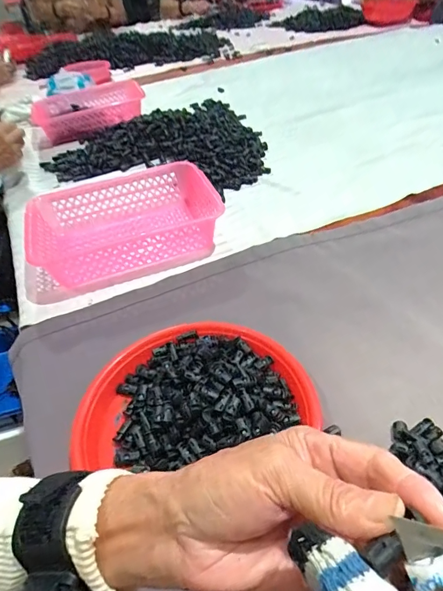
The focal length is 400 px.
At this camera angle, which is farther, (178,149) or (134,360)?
(178,149)

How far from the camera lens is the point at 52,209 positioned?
0.747 metres

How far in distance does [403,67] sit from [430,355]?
1339 mm

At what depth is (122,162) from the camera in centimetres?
94.4

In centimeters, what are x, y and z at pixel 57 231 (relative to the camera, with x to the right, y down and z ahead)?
(-31.4, -12.3, 77.6)

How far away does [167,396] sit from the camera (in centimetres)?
44.6

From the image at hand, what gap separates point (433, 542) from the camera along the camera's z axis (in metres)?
0.142

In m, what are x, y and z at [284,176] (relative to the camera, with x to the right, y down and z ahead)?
(0.132, -0.251, 0.855)

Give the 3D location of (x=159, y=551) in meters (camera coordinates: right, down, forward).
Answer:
(-0.029, 0.121, 0.190)

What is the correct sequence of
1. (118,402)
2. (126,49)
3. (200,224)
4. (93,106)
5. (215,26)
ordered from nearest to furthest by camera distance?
1. (118,402)
2. (200,224)
3. (93,106)
4. (126,49)
5. (215,26)

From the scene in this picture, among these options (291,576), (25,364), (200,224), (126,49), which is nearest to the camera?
(291,576)

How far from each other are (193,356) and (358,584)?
36.3cm

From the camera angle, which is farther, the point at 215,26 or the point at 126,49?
the point at 215,26

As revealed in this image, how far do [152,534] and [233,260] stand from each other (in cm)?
49.5

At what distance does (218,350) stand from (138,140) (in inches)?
27.45

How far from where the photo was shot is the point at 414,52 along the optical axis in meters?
1.484

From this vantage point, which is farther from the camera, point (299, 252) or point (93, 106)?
point (93, 106)

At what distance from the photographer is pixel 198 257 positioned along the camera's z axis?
27.29 inches

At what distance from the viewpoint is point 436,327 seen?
1.750 ft

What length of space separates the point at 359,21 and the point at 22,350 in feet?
7.323

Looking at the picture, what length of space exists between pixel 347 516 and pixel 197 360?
332 mm

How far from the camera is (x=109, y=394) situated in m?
0.480

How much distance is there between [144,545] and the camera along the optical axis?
0.196 m
